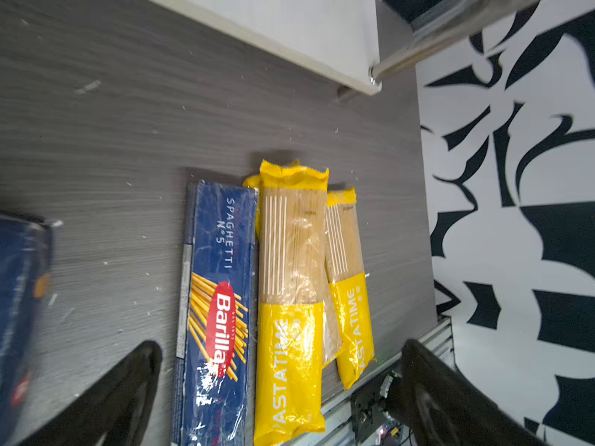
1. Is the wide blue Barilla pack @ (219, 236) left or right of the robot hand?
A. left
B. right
A
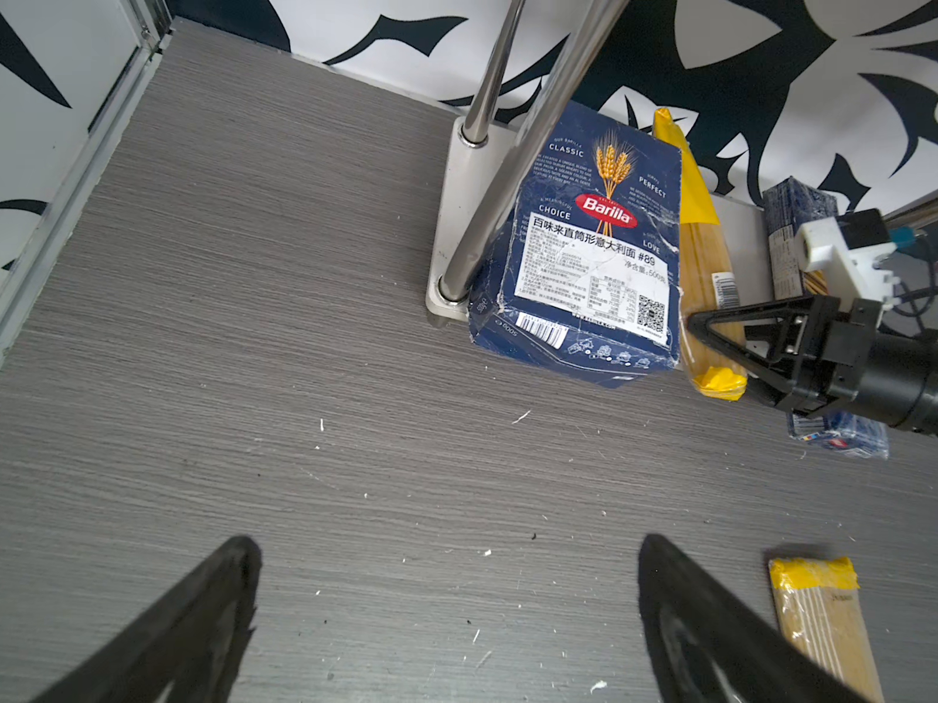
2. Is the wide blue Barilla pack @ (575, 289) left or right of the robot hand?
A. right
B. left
A
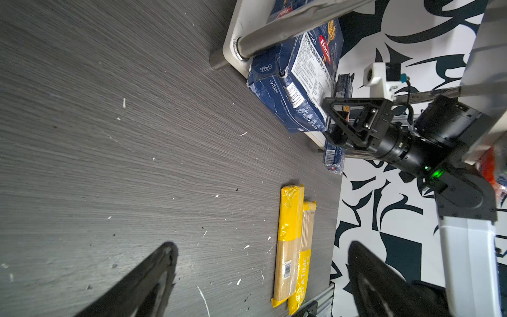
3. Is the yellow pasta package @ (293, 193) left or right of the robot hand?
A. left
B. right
B
